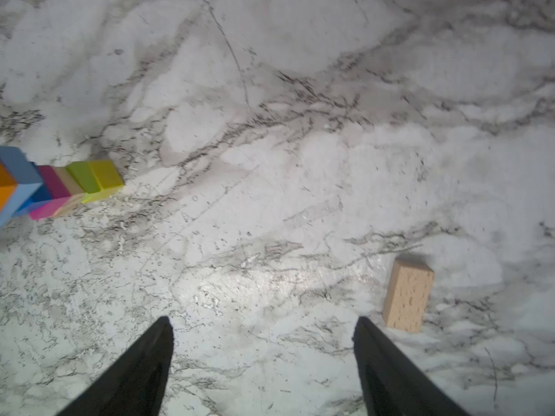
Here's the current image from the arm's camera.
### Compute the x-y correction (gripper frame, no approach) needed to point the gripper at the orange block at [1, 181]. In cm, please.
15.7 to the left; 3.2 up

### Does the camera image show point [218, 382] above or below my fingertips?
below

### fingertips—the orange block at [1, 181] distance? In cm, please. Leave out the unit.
17.5

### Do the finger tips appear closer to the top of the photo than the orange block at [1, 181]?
no

